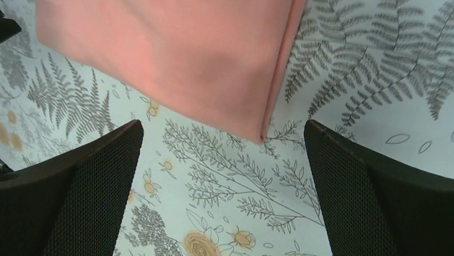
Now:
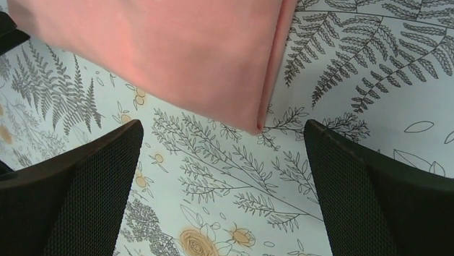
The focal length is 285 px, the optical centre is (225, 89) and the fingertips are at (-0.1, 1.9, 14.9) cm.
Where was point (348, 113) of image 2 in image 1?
[339, 127]
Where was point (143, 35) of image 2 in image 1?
[161, 53]
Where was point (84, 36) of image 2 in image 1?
[107, 54]
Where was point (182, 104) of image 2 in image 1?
[192, 114]
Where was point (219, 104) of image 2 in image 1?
[228, 116]
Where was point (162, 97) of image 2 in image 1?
[174, 108]
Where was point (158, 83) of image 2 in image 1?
[171, 95]
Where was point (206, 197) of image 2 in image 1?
[211, 201]
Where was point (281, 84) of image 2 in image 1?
[282, 101]
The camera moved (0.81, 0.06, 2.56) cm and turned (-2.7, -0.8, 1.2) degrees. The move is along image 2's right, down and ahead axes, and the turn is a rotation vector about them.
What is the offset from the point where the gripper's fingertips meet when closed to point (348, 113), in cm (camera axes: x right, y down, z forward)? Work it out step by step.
In image 1: (339, 127)
Lens distortion: small
Corrected for the turn = (339, 127) rotated by (2.7, 0.8, -1.2) degrees = (344, 111)
Shift in x = 344 - 348 = -4 px, too small to triangulate
Estimated depth ≈ 15.0 cm
Right of the camera = (x - centre x) · depth / focal length = (348 - 225) · 15.0 / 285 = 6.5 cm
Down from the camera = (y - centre y) · depth / focal length = (113 - 89) · 15.0 / 285 = 1.3 cm
From the fingertips = (right, down, depth) - fingertips = (6.5, 1.3, 15.0) - (-0.1, 1.9, 14.9) = (6.6, -0.6, 0.1) cm
Between the fingers? no
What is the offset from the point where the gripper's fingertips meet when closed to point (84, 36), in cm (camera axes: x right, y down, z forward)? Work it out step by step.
In image 1: (107, 54)
Lens distortion: small
Corrected for the turn = (107, 54) rotated by (2.7, 0.8, -1.2) degrees = (110, 43)
Shift in x = 110 - 84 = 26 px
Pixels from centre = 110 - 225 = -115 px
Depth = (focal length · move right - pixels from centre · move ahead) / shift = (285 · 0.81 - (-115) · 2.56) / 26 = (230.85 - (-294.4)) / 26 = 525.25 / 26 = 20.2 cm
Right of the camera = (x - centre x) · depth / focal length = (84 - 225) · 20.2 / 285 = -10.0 cm
Down from the camera = (y - centre y) · depth / focal length = (36 - 89) · 20.2 / 285 = -3.8 cm
From the fingertips = (right, down, depth) - fingertips = (-10.0, -3.8, 20.2) - (-0.1, 1.9, 14.9) = (-9.9, -5.7, 5.3) cm
Between the fingers? no
